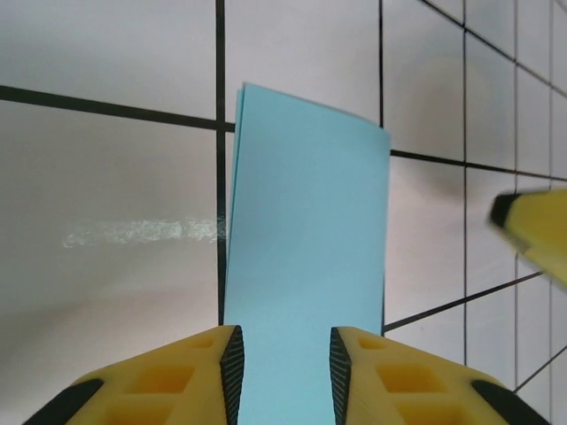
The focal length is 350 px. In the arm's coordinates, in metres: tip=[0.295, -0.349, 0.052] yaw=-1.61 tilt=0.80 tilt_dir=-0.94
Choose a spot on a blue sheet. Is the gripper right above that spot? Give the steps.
Blue sheet: at (312, 166)
Spot straight below the gripper: (206, 306)
Error right in the image ≈ 0.053 m
Error up in the image ≈ 0.057 m
Image right, in the arm's axes = (cos(yaw), sin(yaw)) = (cos(-1.61), sin(-1.61)) = (-0.039, -0.999)
Image up, in the arm's axes = (-sin(yaw), cos(yaw)) = (0.999, -0.039)
Move = error right * image right + error up * image up = 0.053 * (-0.039, -0.999) + 0.057 * (0.999, -0.039) = (0.055, -0.055) m
Target = tip + move = (0.295, -0.349) + (0.055, -0.055) = (0.350, -0.404) m
Distance to move = sqrt(0.055^2 + (-0.055)^2) = 0.078 m
Lined up (within 0.02 m)? 0.078 >= 0.02, so no
